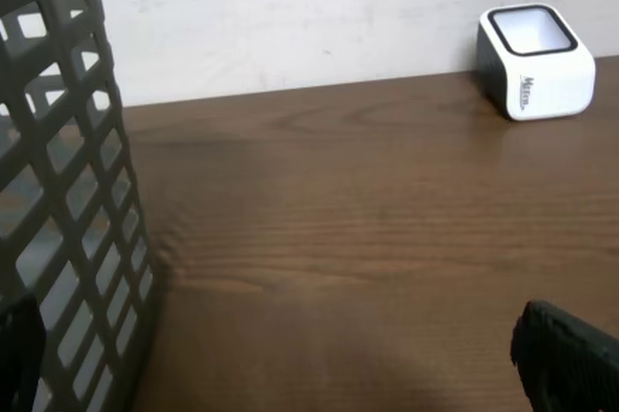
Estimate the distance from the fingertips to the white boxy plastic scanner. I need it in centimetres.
It's 43.6 centimetres.
